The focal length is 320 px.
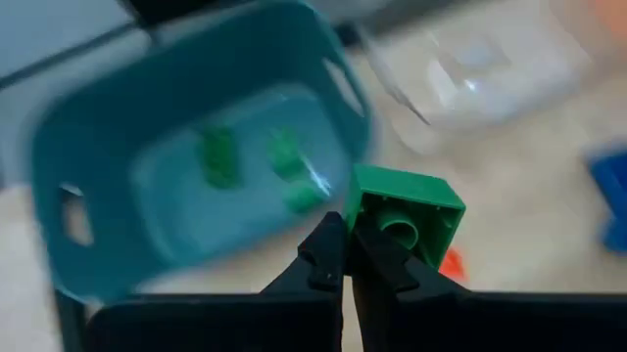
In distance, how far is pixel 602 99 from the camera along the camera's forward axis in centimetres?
34.4

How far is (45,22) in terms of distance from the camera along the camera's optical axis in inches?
61.63

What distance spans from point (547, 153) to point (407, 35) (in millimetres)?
206

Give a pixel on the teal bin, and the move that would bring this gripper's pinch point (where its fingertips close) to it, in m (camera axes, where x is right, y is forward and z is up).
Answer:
[187,166], offset (-0.161, 0.261, 0.034)

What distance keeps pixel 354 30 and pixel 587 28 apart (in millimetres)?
270

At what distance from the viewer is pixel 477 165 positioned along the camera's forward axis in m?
0.339

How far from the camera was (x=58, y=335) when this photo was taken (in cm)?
32.5

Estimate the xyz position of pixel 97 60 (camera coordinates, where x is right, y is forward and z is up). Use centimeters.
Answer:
(-103.2, 148.0, 56.3)

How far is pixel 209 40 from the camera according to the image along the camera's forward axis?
286mm

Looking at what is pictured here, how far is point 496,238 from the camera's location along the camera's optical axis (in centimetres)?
32.0

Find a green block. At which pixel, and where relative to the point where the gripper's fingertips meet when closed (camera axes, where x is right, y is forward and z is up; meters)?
[407,215], offset (0.018, -0.013, 0.008)

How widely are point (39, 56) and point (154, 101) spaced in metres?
1.758

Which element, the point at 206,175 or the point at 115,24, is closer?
the point at 206,175

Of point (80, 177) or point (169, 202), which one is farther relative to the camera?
point (169, 202)

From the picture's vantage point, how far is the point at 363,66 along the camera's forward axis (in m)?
0.381

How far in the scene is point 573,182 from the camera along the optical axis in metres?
0.326

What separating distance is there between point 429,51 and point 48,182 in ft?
1.345

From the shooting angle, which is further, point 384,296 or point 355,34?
point 355,34

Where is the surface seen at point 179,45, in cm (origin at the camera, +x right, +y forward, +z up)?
(-12.1, 27.9, 11.9)
